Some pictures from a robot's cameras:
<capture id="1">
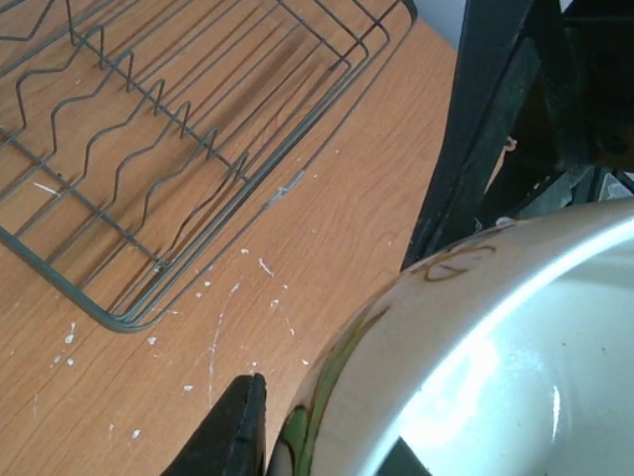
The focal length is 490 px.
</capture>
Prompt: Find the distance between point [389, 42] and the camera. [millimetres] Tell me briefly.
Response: 600 millimetres.

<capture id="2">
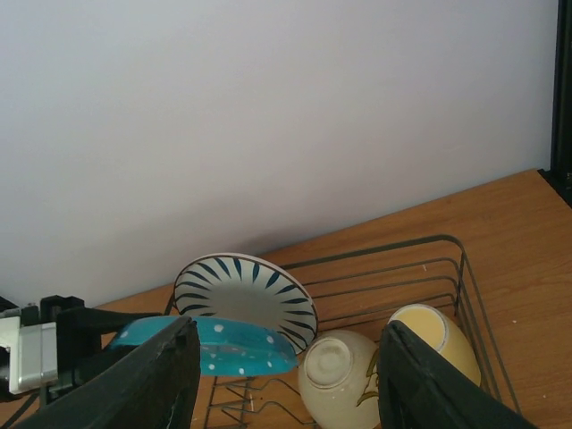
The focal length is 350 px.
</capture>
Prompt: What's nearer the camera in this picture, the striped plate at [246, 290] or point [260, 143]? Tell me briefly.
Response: Going with the striped plate at [246, 290].

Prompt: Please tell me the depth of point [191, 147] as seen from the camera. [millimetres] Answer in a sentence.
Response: I'd say 538 millimetres.

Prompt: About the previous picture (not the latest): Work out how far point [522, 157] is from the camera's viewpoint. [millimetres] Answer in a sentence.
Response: It's roughly 145 millimetres from the lens.

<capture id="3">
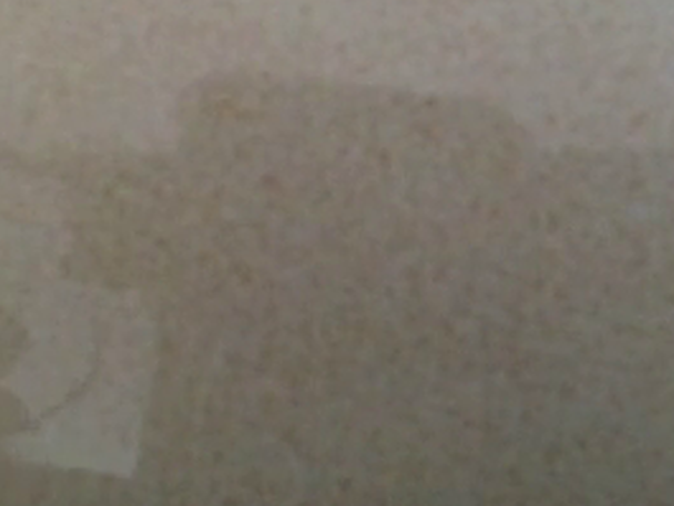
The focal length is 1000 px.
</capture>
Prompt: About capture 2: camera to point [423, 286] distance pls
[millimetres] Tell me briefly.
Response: Maybe 488 millimetres.

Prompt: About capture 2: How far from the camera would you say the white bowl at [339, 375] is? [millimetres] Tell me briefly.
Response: 377 millimetres or so.

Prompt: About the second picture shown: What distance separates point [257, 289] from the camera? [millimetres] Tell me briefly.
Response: About 450 millimetres.

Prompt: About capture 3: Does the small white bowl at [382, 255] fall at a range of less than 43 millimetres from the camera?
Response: no

